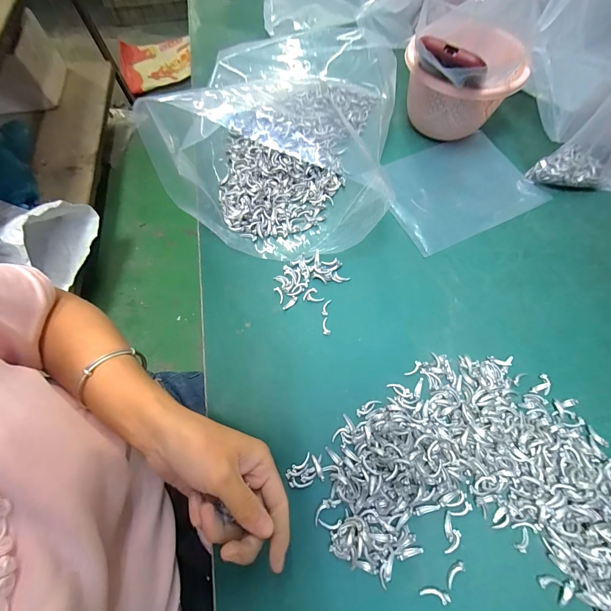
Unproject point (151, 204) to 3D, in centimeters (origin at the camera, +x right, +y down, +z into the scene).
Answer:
(-70.6, -46.3, 138.1)

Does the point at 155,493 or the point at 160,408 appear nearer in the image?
the point at 160,408

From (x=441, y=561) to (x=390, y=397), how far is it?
0.427 feet

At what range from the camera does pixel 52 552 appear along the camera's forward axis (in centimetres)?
16.7

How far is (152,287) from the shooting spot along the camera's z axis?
117.7 centimetres

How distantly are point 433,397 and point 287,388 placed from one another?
143 mm

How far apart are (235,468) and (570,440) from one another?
0.978ft

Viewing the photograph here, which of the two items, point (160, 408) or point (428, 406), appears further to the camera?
point (428, 406)

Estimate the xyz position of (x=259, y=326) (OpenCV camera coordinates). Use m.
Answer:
(-0.050, 0.022, 0.328)

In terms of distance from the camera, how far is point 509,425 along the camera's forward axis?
0.904ft

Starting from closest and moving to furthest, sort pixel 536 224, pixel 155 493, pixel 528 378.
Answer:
pixel 155 493 < pixel 528 378 < pixel 536 224

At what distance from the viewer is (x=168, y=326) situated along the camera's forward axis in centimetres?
111.6

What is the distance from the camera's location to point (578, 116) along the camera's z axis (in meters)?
0.390

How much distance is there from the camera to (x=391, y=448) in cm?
26.6

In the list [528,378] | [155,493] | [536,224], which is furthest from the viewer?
[536,224]

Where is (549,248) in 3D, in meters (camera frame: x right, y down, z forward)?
(0.297, -0.070, 0.368)

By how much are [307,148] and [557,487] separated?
446 millimetres

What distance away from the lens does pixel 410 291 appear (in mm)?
343

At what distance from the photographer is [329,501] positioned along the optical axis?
0.257 metres

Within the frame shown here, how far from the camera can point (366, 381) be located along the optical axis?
30.2 cm

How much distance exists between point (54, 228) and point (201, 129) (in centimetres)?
86.8

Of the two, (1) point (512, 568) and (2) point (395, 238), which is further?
(2) point (395, 238)

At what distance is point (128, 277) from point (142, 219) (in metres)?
0.297
